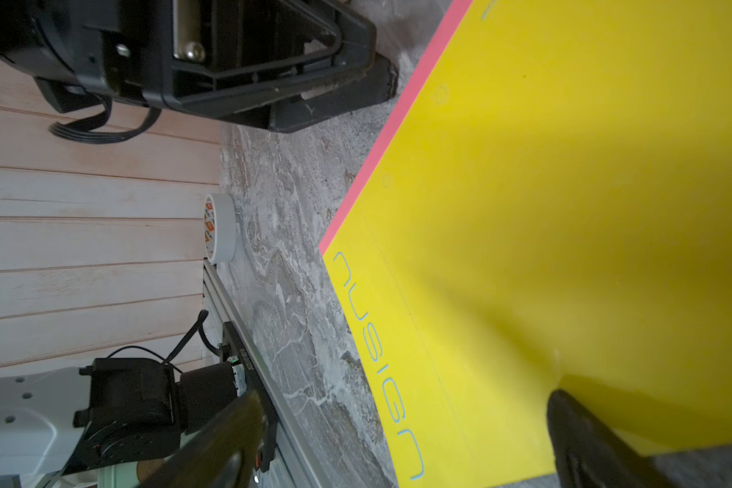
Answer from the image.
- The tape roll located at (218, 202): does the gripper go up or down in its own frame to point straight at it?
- down
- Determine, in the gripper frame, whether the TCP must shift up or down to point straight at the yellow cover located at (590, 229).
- up
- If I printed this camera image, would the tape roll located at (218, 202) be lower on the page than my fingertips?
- no
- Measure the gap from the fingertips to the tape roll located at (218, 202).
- 421mm
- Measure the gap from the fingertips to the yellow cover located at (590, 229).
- 77mm
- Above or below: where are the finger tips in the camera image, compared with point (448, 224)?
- below
